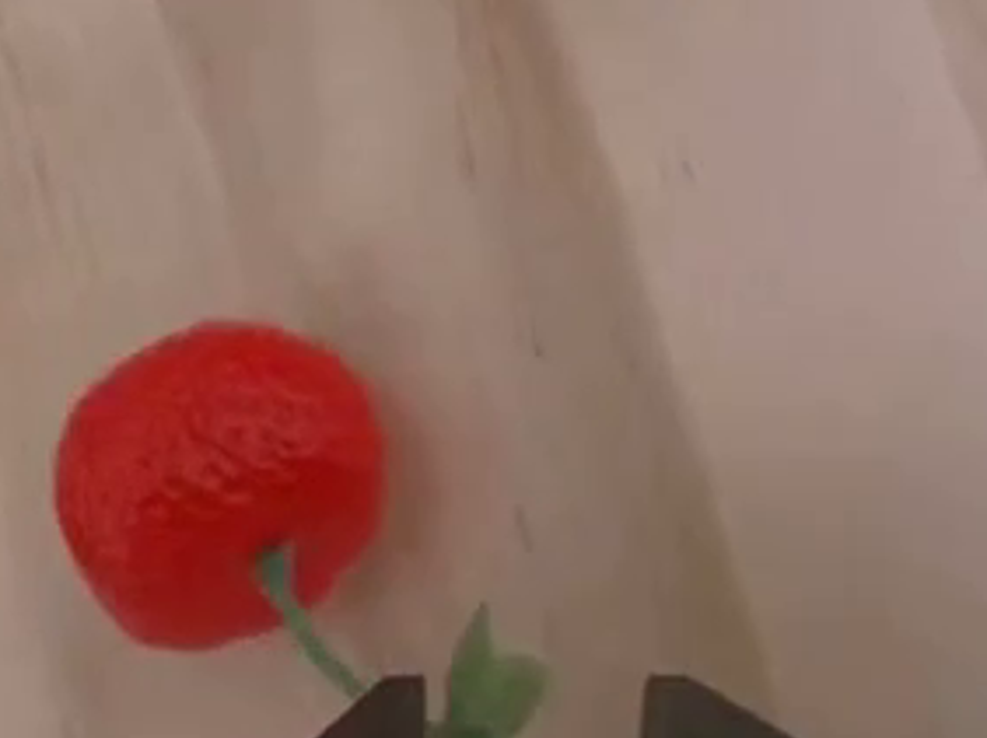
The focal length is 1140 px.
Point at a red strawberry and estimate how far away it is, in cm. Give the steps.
Location: (222, 438)
Edge pixels: (74, 556), (371, 407)
Size in the image = √((371 − 74)² + (556 − 407)²) = 332 px
True size ≈ 3.9 cm
Depth = focal length × true size ÷ size in the image = 1140 × 3.9 ÷ 332 = 13.4 cm
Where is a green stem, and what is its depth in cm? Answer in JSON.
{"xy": [278, 568], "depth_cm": 13.4}
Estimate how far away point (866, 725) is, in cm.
13.2
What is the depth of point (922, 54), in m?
0.131
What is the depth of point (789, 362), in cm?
13.5
